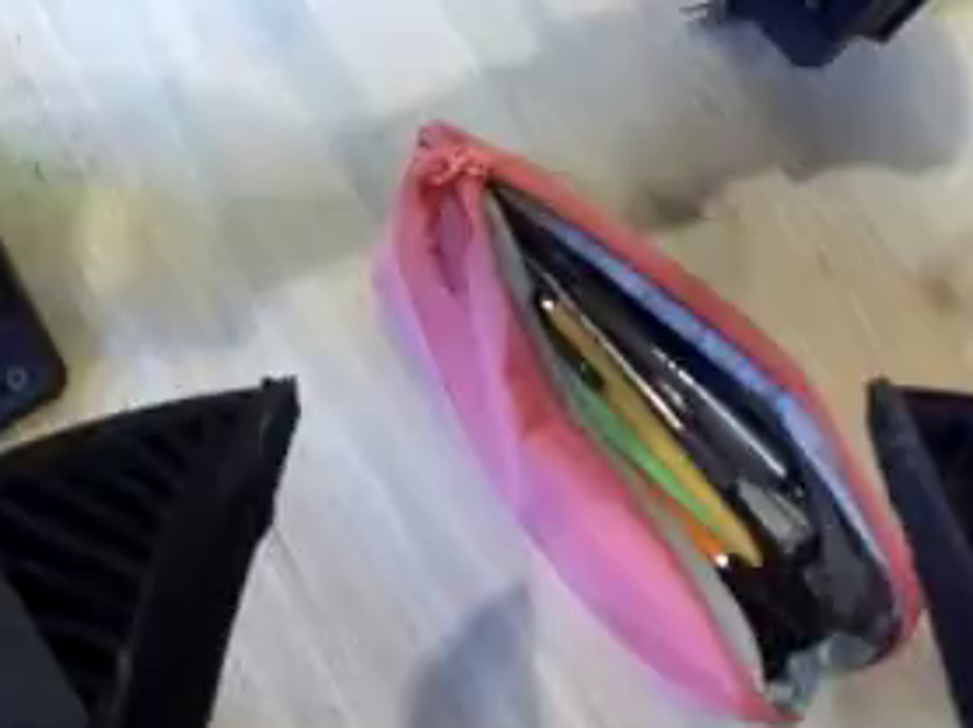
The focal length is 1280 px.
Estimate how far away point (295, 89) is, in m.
0.512
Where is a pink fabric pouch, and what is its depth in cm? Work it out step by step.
Location: (596, 512)
Endpoints: (430, 126), (820, 673)
Span in pixels = sqrt((820 - 430)^2 + (673 - 126)^2) = 672 px
Actual span: about 21.7 cm
Depth = focal length * actual span / span in pixels = 1280 * 21.7 / 672 = 41.3 cm
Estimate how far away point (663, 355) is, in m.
0.423
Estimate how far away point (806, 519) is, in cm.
43.9
